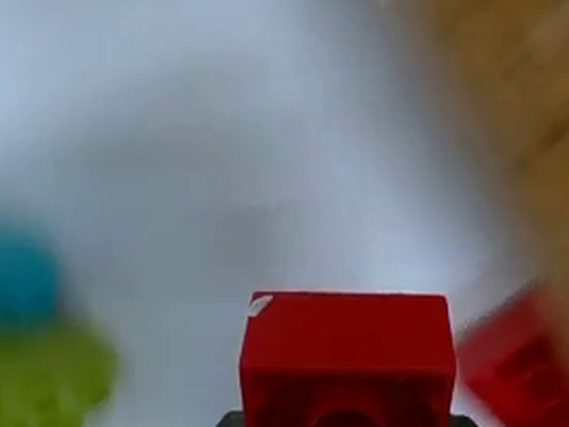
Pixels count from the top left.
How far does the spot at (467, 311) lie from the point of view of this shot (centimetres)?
around 21.6cm
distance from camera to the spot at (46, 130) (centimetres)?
around 20.9cm
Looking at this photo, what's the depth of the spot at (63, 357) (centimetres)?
around 20.2cm
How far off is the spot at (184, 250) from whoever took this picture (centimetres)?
around 21.7cm
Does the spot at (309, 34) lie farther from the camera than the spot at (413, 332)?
yes
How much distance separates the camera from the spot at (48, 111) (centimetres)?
around 20.8cm
